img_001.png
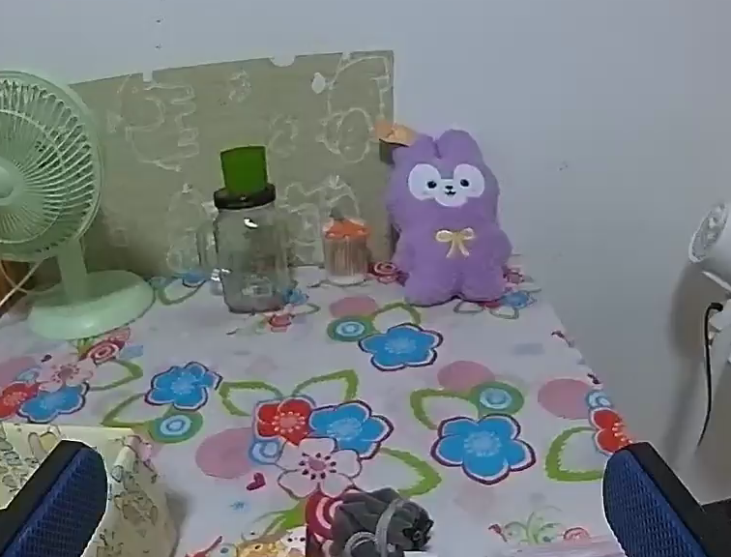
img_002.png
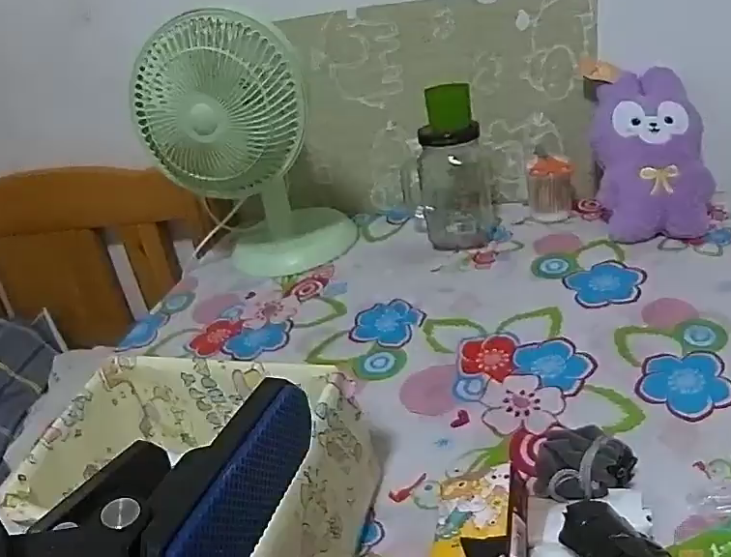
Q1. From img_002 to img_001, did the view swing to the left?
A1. no

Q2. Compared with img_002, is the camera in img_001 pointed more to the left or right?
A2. right

